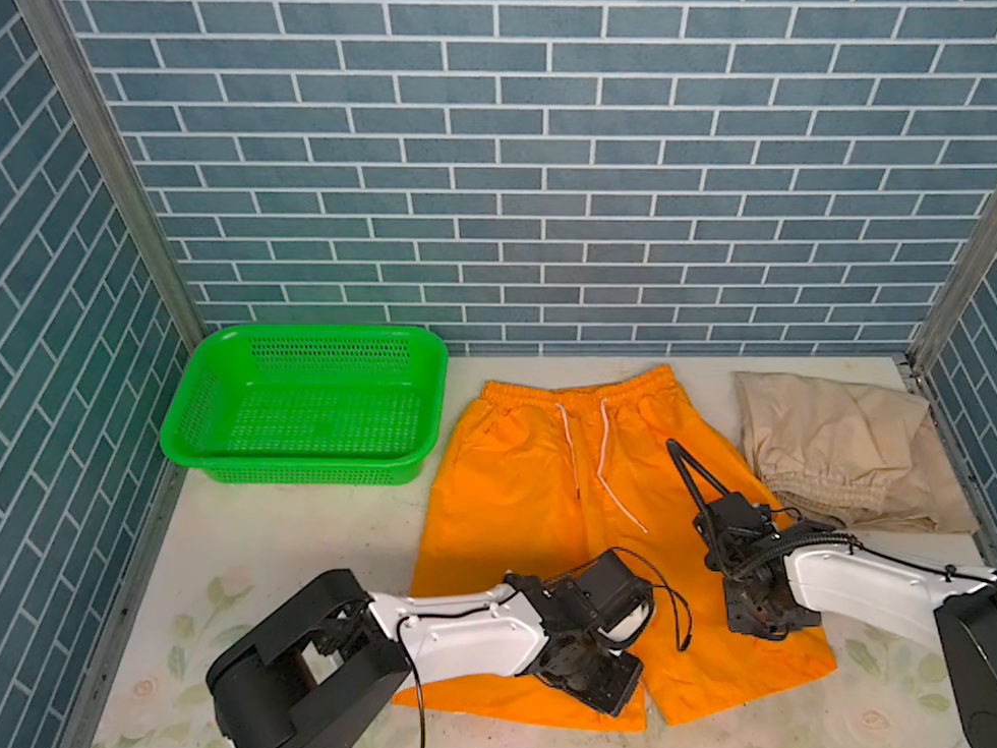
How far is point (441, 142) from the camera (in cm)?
99.2
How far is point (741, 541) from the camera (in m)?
0.767
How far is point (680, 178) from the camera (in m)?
1.028
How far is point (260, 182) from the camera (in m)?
1.041
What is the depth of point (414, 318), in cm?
122.2
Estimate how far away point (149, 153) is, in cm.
101.1
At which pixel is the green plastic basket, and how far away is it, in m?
(269, 405), 1.182 m
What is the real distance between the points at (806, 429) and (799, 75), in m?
0.476
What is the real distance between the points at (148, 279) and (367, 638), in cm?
85.0
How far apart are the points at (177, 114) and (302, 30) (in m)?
0.214
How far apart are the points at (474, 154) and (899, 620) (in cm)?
76.1
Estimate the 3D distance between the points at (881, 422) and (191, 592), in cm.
98.8
